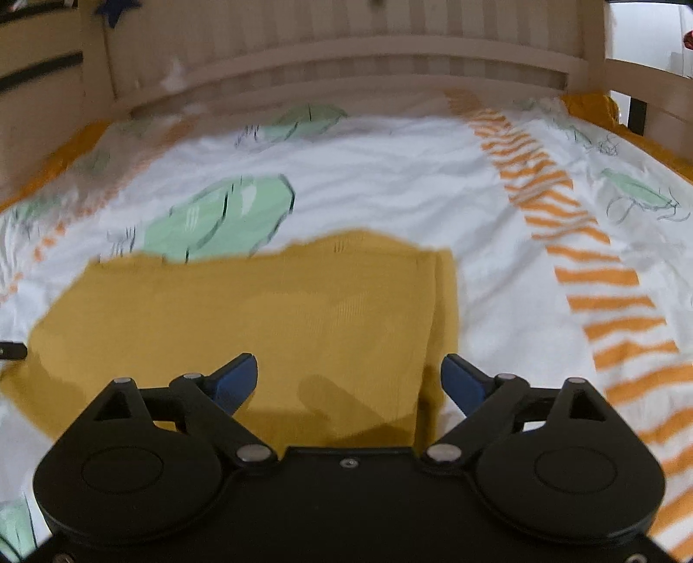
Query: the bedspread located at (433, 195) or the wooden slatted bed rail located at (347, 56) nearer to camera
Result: The bedspread.
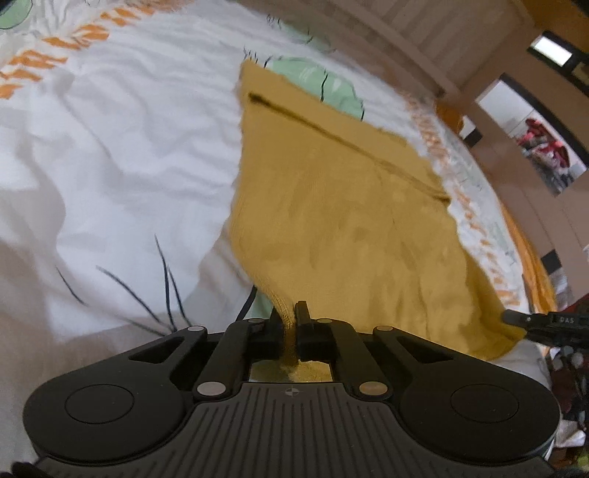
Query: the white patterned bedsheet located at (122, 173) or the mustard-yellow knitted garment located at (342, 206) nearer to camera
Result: The white patterned bedsheet.
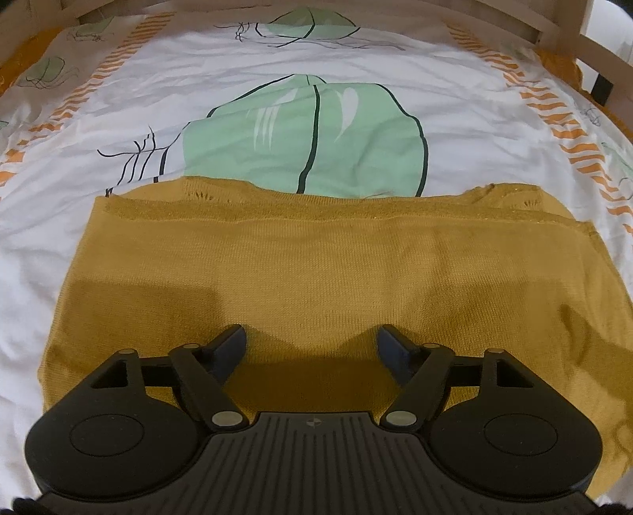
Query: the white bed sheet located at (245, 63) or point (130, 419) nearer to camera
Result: Point (130, 419).
